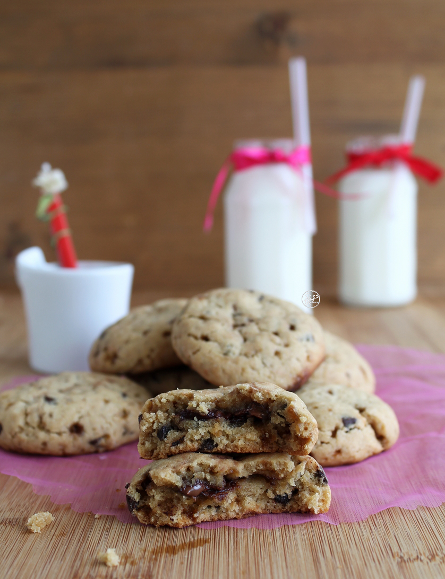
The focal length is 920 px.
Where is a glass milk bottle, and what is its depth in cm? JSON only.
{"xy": [268, 228], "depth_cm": 57.4}
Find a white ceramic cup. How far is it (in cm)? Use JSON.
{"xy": [69, 307], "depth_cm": 49.2}
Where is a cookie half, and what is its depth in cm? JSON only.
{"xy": [225, 488], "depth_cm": 36.3}
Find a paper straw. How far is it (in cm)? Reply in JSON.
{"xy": [302, 131], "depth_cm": 56.4}
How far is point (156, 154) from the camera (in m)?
0.673
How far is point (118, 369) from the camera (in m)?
0.442
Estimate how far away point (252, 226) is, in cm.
57.5
